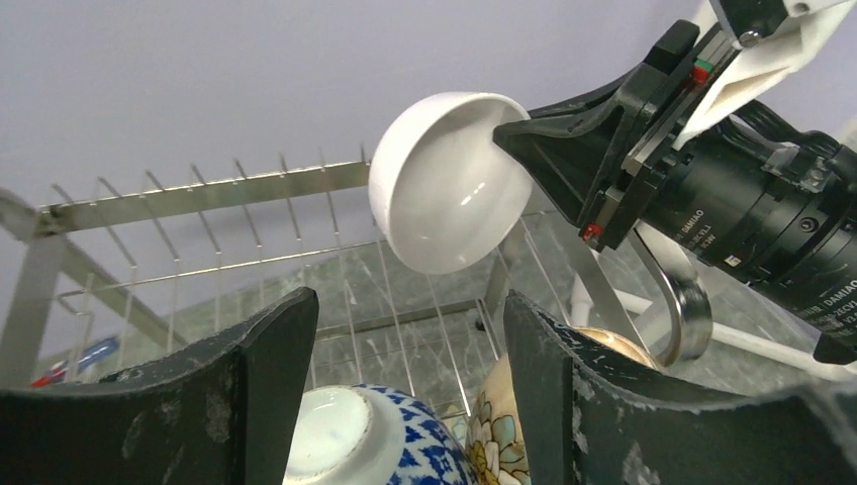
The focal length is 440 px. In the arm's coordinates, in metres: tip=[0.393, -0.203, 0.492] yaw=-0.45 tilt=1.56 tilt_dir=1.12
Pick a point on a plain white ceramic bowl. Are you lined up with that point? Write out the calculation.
Plain white ceramic bowl: pixel (451, 187)
Where the gripper would land if lowered vertically: (405, 386)
Offset right in the picture ≈ 0.026 m
Offset up in the picture ≈ 0.135 m
Picture right, in the arm's axes = (cos(yaw), sin(yaw)) = (cos(-0.45), sin(-0.45)) = (0.900, -0.435)
Picture up, in the arm's axes = (-sin(yaw), cos(yaw)) = (0.435, 0.900)
Move = offset right * picture right + offset up * picture up = 0.026 * (0.900, -0.435) + 0.135 * (0.435, 0.900) = (0.082, 0.110) m
Target = tip + move = (0.393, -0.203) + (0.082, 0.110) = (0.475, -0.093) m
Length of the move = sqrt(0.082^2 + 0.110^2) = 0.137 m
Lined up (within 0.02 m)? 0.137 >= 0.02, so no
